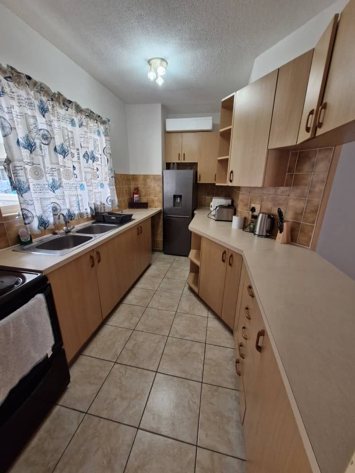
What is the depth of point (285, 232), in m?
1.54
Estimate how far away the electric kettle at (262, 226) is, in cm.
168.9
